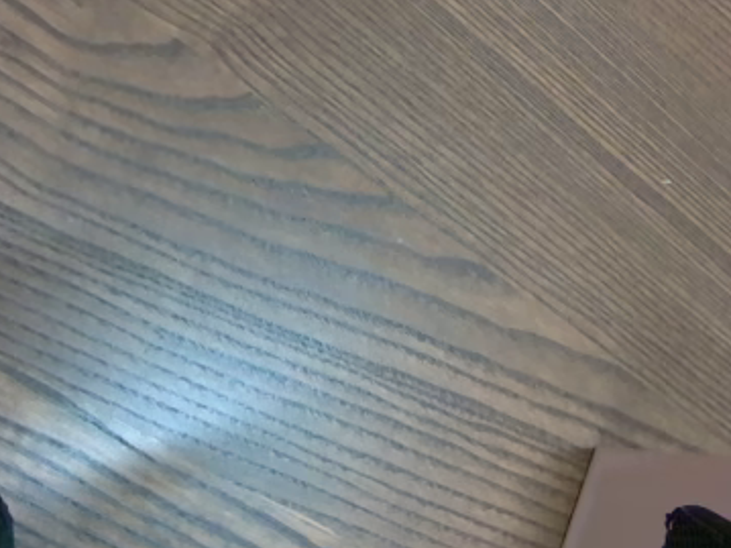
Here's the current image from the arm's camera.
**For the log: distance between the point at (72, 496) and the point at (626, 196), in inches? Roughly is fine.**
About 11 in.

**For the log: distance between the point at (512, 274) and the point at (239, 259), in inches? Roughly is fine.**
About 5 in.

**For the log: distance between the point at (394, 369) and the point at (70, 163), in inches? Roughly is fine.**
About 5 in.

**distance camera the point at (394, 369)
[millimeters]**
About 242 mm.

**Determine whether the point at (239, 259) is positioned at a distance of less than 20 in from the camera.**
Yes.

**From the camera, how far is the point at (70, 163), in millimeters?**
About 202 mm.

